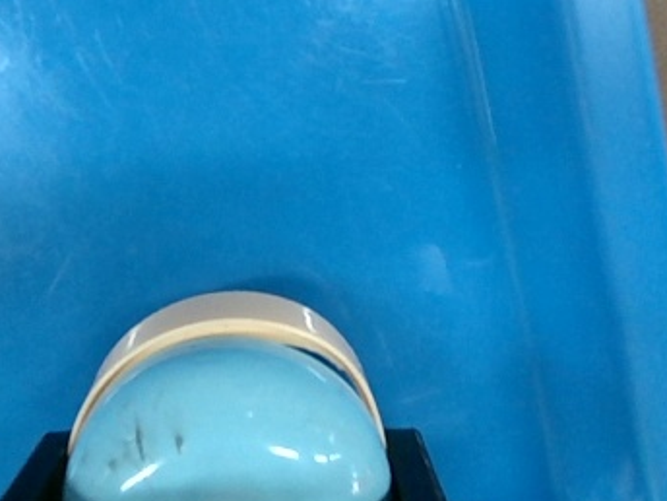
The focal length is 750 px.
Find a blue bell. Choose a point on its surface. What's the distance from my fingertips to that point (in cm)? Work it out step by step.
Where the fingertips would meet: at (230, 461), depth ≈ 16.4 cm
Blue bell: at (231, 494), depth ≈ 11.5 cm
Ahead = object depth - fingertip depth = 11.5 - 16.4 = -4.9 cm
Right of the fingertips ≈ 0.3 cm
Down from the fingertips ≈ -1.3 cm
Total distance = √(ahead² + right² + down²) = √((-4.9)² + 0.3² + (-1.3)²) = 5.1 cm
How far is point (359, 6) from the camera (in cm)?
15.2
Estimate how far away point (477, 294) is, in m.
0.162
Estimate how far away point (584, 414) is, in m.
0.151
